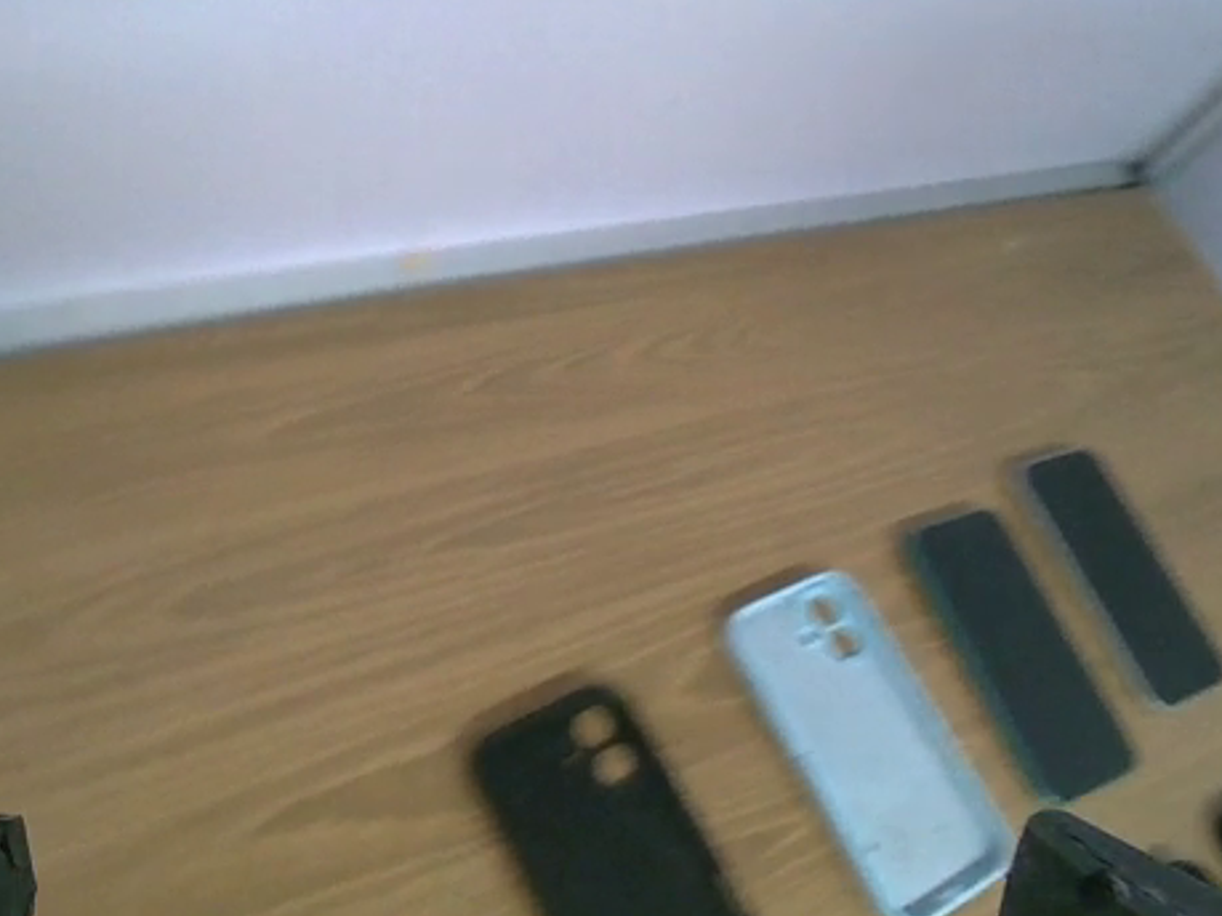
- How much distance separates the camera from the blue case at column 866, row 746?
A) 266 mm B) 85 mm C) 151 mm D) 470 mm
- D
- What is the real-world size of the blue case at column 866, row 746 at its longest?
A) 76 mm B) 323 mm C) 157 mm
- C
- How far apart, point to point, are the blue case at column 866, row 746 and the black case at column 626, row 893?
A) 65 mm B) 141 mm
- B
